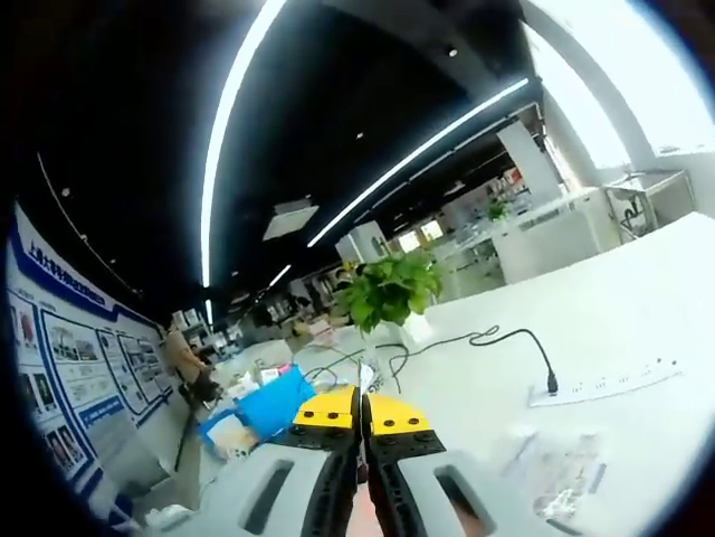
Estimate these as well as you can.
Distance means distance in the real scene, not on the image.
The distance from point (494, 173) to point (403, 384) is 5.39 m.
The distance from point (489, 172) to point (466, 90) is 2.69 m.
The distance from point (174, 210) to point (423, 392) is 3.18 m.
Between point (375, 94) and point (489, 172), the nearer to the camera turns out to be point (375, 94).
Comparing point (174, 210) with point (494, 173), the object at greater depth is point (494, 173).
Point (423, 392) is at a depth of 0.48 m.
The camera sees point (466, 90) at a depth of 2.23 m.
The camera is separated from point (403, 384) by 0.56 m.
